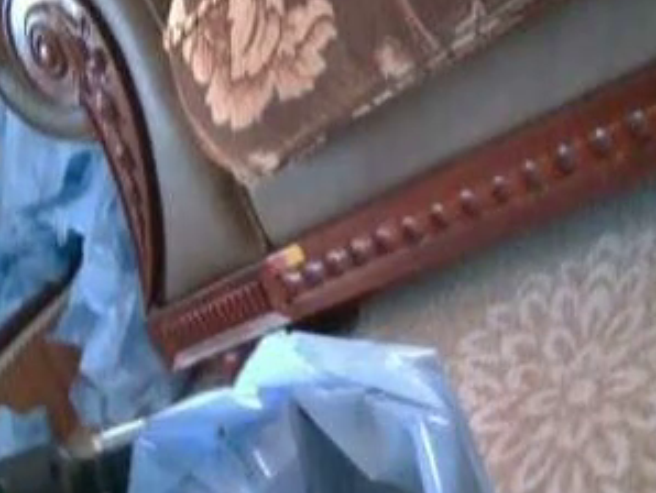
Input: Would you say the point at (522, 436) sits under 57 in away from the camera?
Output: yes
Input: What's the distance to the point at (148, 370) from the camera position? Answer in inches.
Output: about 51.0 in
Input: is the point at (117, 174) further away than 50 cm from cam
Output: yes
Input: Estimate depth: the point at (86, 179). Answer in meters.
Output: about 1.471 m
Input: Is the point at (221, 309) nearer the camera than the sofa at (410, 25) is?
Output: no
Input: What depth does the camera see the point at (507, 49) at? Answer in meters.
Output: about 0.756 m
